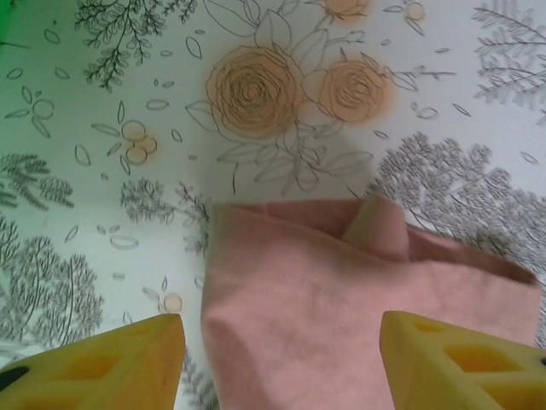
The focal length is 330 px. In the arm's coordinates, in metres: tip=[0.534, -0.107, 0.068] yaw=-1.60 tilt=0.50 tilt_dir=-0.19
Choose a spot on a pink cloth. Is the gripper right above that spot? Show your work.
Pink cloth: at (304, 278)
Going straight down, the gripper lands at: (274, 300)
Offset right in the picture ≈ 0.011 m
Offset up in the picture ≈ 0.008 m
Picture right, in the arm's axes = (cos(yaw), sin(yaw)) = (cos(-1.60), sin(-1.60)) = (-0.029, -1.000)
Picture up, in the arm's axes = (-sin(yaw), cos(yaw)) = (1.000, -0.029)
Move = offset right * picture right + offset up * picture up = 0.011 * (-0.029, -1.000) + 0.008 * (1.000, -0.029) = (0.008, -0.011) m
Goal = tip + move = (0.534, -0.107) + (0.008, -0.011) = (0.542, -0.118) m
Length of the move = sqrt(0.008^2 + (-0.011)^2) = 0.014 m
Lined up (within 0.02 m)? 0.014 < 0.02, so yes
